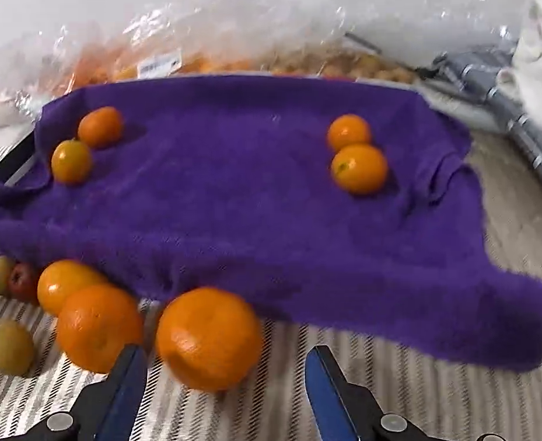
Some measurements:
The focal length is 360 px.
The spot at pixel x=283, y=102 is how far from the camera?
=> 29.6 centimeters
What is the Euclidean distance between the large round orange at x=209, y=338 and the spot at pixel x=463, y=115? Don't guess: give 'absent' if it isn't shown.
=> 30.6 centimeters
How far does the crumpled purple towel at x=247, y=226 lie from the point of view of this shot? Don't guess: give 'absent' if it isn't shown.
=> 20.2 centimeters
